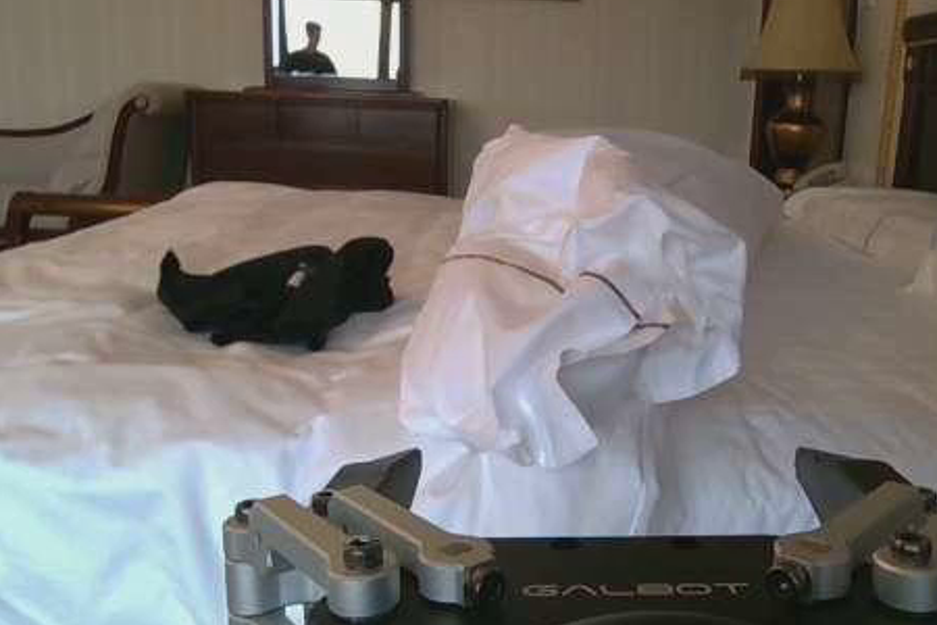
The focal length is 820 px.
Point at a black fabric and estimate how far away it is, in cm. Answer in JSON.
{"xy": [292, 296], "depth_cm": 100.9}
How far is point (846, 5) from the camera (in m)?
3.122
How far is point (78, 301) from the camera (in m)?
1.001
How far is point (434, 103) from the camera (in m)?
3.741
